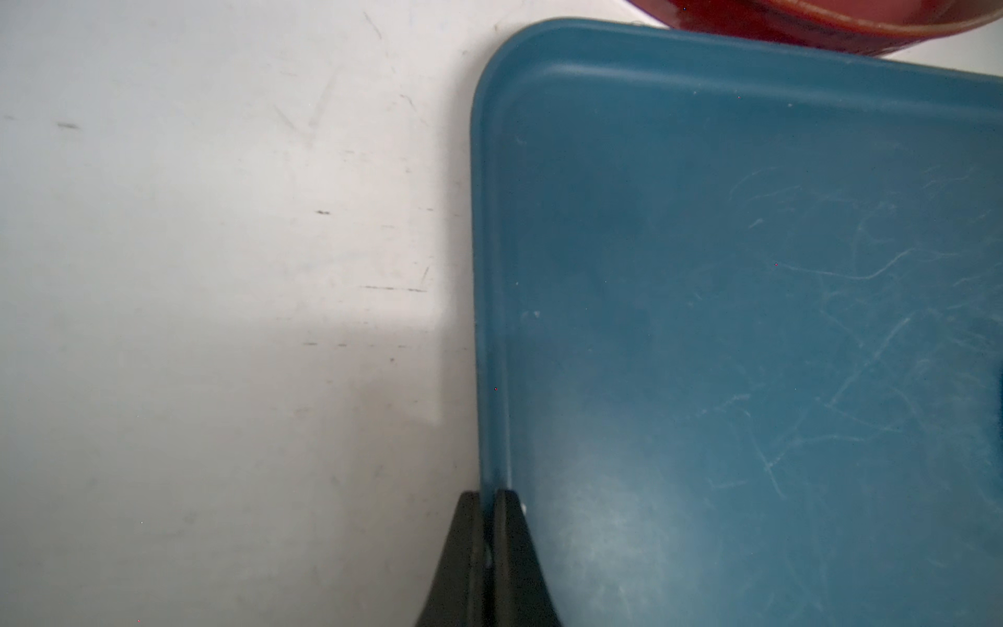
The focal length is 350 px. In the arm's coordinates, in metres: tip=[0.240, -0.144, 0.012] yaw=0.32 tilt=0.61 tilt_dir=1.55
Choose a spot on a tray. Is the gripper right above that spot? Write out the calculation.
Tray: pixel (739, 205)
Spot straight below the gripper: (495, 505)
Gap right in the picture ≈ 0.083 m
Gap up in the picture ≈ 0.083 m
Picture right, in the arm's axes = (cos(yaw), sin(yaw)) = (cos(0.32), sin(0.32)) = (0.949, 0.315)
Picture up, in the arm's axes = (-sin(yaw), cos(yaw)) = (-0.315, 0.949)
Move = gap right * picture right + gap up * picture up = 0.083 * (0.949, 0.315) + 0.083 * (-0.315, 0.949) = (0.053, 0.105) m
Goal = tip + move = (0.240, -0.144) + (0.053, 0.105) = (0.293, -0.039) m
Length of the move = sqrt(0.053^2 + 0.105^2) = 0.118 m
Lined up (within 0.02 m)? 0.118 >= 0.02, so no
